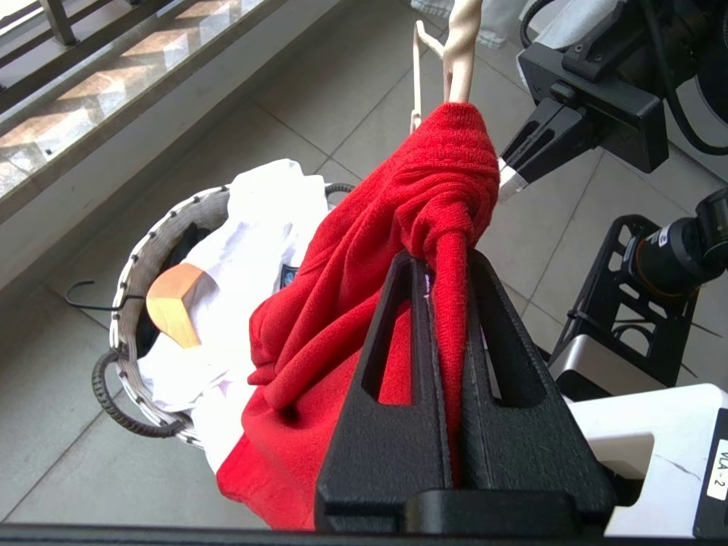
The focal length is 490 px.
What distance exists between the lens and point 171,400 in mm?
648

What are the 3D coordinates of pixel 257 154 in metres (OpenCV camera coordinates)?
(-0.246, -0.277, 1.173)

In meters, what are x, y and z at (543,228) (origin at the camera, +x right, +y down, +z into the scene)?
(0.487, -0.120, 1.304)

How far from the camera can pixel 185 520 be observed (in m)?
0.859

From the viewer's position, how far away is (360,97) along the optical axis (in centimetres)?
131.9

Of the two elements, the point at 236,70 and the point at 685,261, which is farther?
the point at 236,70

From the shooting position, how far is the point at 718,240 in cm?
52.1

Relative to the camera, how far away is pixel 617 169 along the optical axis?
1460 mm

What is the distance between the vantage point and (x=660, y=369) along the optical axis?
603 millimetres

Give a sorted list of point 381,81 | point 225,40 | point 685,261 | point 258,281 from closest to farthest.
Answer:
point 685,261
point 258,281
point 225,40
point 381,81

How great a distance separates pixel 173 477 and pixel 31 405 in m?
0.263

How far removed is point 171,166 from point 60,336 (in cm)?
41.3

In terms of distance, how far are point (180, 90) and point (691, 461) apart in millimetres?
1020

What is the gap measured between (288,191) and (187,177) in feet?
1.517

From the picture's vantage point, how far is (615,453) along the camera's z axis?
41.9 cm

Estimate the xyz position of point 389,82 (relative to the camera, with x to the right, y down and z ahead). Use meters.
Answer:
(0.073, -0.527, 1.364)

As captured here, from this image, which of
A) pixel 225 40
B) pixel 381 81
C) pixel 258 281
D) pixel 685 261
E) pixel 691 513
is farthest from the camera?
pixel 381 81

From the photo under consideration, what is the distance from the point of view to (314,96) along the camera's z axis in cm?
128.2

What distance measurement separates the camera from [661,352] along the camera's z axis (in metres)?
0.614

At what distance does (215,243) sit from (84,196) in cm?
36.5

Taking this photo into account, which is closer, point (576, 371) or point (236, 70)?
point (576, 371)

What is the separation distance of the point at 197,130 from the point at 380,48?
60.4 centimetres

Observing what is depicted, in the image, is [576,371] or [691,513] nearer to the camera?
[691,513]
